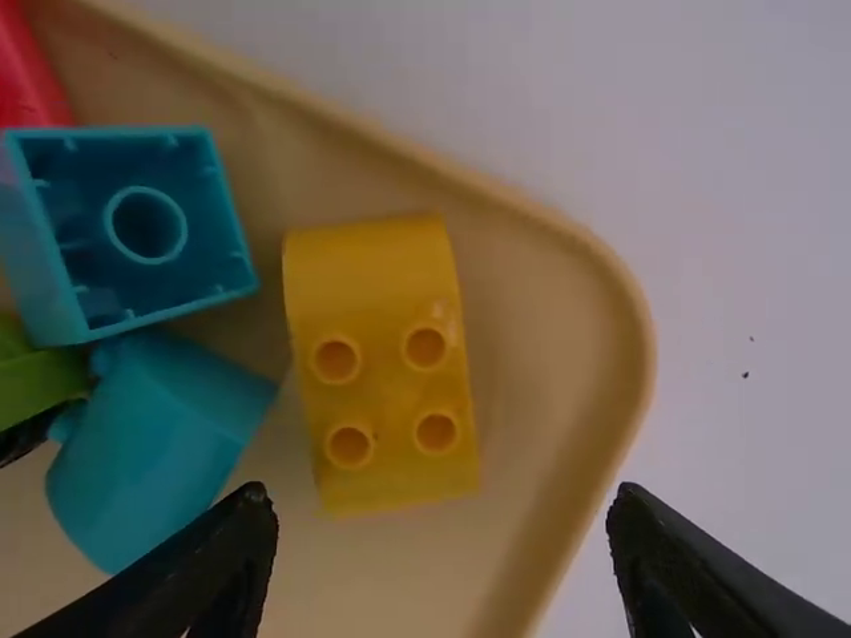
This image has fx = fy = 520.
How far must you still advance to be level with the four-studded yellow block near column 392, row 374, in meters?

0.013 meters

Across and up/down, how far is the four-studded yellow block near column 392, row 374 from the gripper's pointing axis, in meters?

0.009 meters to the left, 0.022 meters up

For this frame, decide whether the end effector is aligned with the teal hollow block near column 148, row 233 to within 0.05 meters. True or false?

False

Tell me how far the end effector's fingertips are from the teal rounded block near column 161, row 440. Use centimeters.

5.1 centimeters

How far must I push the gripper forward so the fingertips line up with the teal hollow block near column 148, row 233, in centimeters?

2.2 centimeters

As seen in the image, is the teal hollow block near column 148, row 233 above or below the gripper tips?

Above

